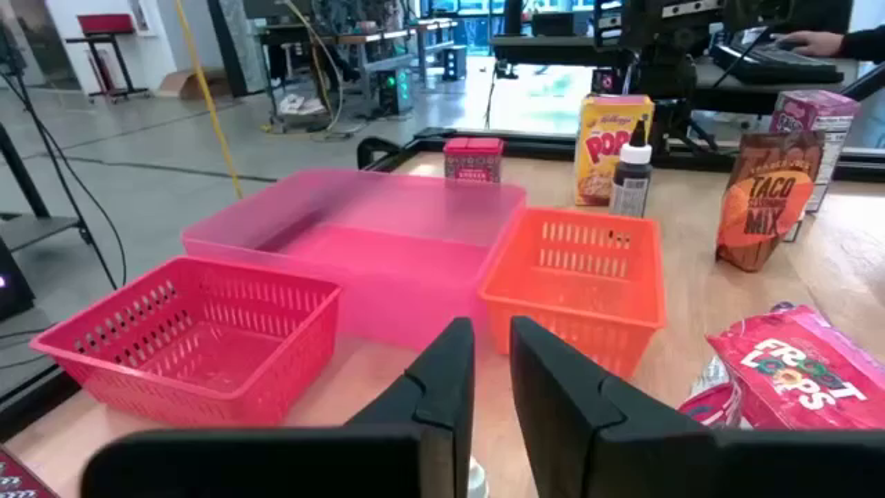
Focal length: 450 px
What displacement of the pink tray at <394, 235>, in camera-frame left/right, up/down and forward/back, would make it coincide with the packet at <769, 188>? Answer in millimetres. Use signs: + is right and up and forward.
322, 34, -129
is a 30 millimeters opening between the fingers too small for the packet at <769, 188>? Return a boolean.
True
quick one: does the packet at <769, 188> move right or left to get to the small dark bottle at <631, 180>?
left
